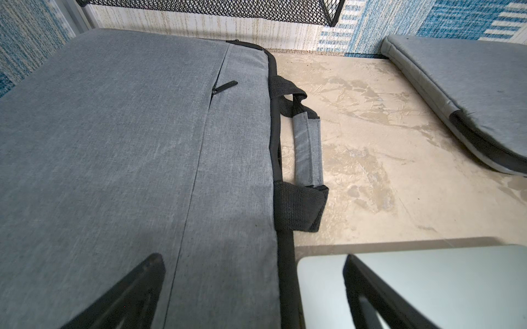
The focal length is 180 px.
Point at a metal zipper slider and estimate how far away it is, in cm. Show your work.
Pixel: (231, 84)
Endpoints: (211, 92), (236, 81)
Size in the image = sqrt((236 - 211)^2 + (92 - 81)^2) = 27 px
Actual size: about 3.4 cm
Depth = focal length * actual size / size in the image = 180 * 3.4 / 27 = 22.7 cm
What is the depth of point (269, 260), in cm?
13.1
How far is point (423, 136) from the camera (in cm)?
24.9
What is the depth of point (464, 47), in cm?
34.0
